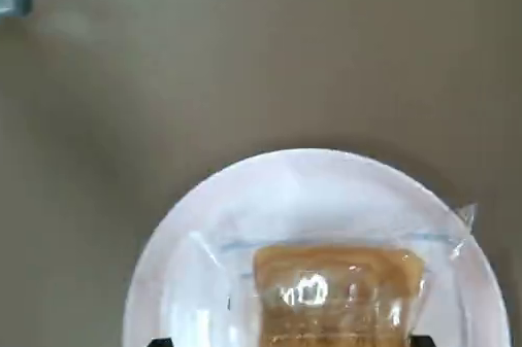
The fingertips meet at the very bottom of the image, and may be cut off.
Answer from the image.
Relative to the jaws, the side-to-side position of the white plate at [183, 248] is 6 centimeters left.
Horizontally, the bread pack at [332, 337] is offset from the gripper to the right.
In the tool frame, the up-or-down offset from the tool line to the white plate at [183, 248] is 2 centimeters up.
